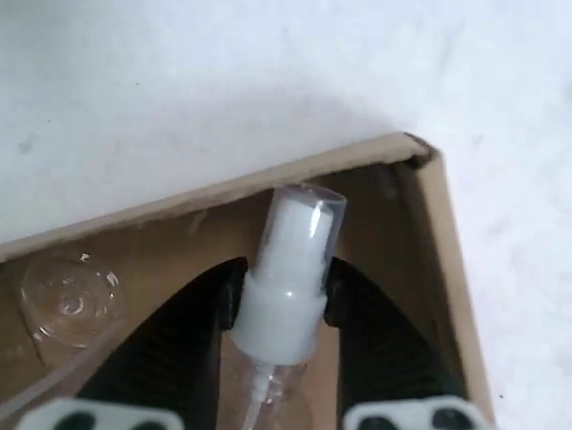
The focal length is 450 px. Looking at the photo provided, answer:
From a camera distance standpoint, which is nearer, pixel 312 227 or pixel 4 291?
pixel 312 227

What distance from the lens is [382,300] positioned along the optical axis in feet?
0.384

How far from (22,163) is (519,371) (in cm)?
18.4

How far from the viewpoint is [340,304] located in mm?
123

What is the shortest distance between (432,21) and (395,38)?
11 mm

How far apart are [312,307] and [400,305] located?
3.8 cm

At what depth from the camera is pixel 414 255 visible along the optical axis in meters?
0.142

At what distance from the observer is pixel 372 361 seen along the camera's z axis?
0.094 meters

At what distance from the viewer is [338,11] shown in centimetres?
13.1

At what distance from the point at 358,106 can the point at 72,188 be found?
10.1cm

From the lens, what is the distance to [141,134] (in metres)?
0.150

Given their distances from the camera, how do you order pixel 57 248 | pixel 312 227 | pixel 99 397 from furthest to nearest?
pixel 57 248 → pixel 312 227 → pixel 99 397

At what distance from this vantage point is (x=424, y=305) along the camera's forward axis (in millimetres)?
145

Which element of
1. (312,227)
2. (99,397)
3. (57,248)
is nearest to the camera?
(99,397)

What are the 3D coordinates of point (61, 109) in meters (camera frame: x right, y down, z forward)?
(-0.074, -0.035, 0.152)

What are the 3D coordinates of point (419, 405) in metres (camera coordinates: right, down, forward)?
(0.024, 0.035, 0.080)

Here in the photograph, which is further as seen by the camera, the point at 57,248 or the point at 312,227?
the point at 57,248

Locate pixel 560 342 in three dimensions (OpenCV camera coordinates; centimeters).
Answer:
(8.8, 4.1, 14.1)

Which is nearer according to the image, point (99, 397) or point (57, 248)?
point (99, 397)

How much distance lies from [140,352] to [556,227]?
122mm

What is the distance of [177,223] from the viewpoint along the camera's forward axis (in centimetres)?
15.5

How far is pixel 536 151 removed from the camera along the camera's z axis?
0.427 feet
